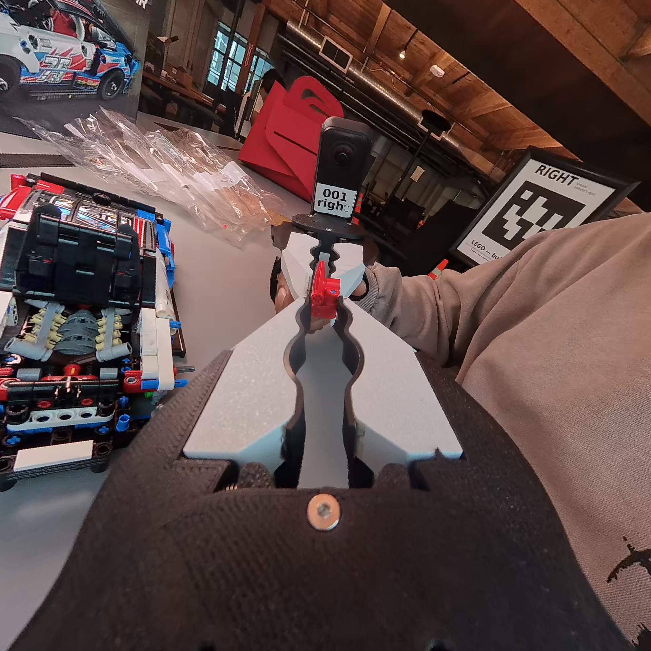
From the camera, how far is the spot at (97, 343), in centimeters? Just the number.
16.7
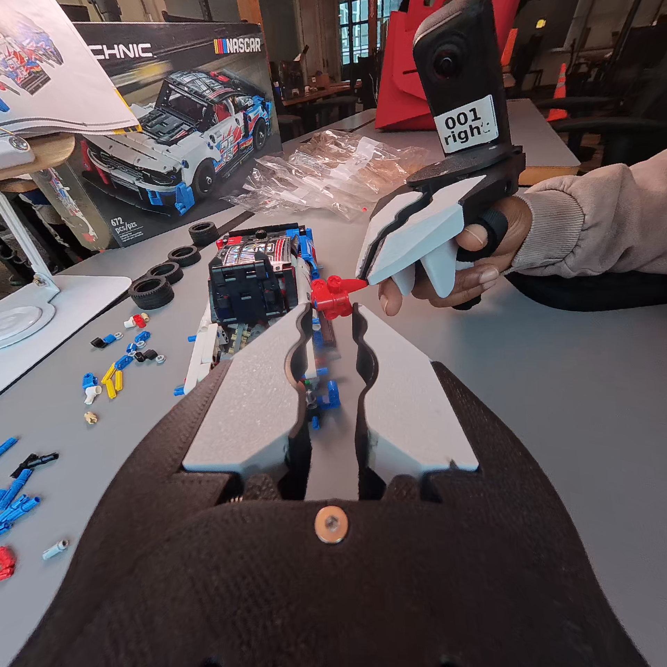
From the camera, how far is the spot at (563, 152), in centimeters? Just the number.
56.4
